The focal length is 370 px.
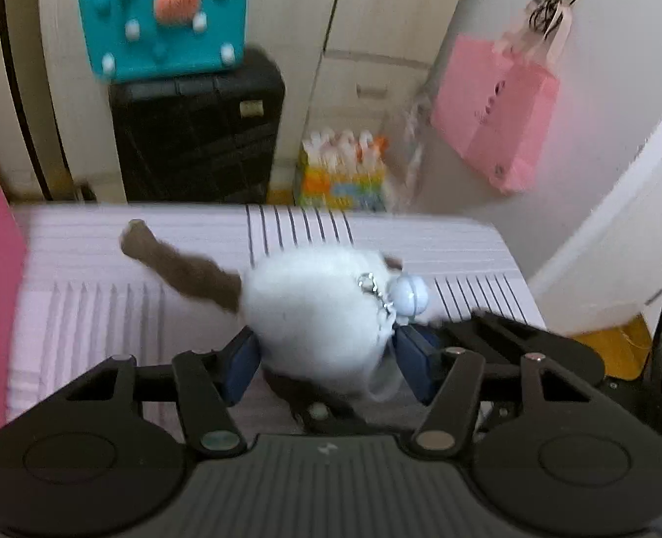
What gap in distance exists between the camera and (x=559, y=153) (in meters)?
0.587

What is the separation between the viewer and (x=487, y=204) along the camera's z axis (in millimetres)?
812

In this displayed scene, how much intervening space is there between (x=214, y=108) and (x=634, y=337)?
173.9 cm

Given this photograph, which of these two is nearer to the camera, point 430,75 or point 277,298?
point 277,298

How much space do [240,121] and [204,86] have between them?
10.9cm

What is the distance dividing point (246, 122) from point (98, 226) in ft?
1.755

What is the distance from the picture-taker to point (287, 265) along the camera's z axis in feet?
0.470

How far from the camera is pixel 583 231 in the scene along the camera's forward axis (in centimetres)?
57.7

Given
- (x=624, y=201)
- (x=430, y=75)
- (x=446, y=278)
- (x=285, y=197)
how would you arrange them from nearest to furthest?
(x=446, y=278)
(x=624, y=201)
(x=430, y=75)
(x=285, y=197)

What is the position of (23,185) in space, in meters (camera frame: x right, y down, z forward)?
(-0.999, -0.255, 0.856)

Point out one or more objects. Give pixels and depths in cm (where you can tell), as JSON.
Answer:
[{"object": "teal bag", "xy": [164, 14], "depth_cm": 44.3}, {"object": "pink bag", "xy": [494, 113], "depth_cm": 66.2}, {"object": "striped table", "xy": [125, 260]}, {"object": "black suitcase", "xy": [199, 127], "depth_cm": 64.1}, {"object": "white plush toy", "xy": [317, 309], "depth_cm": 13.9}]

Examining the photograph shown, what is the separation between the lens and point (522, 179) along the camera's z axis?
0.658 meters

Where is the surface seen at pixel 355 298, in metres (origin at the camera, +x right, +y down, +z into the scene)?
(0.009, 0.011, 0.142)

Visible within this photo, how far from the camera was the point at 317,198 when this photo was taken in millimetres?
1079

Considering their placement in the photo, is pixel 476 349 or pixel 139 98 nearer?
pixel 476 349

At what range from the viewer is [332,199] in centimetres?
109.3

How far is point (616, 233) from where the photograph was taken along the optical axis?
60.1cm

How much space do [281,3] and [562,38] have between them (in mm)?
613
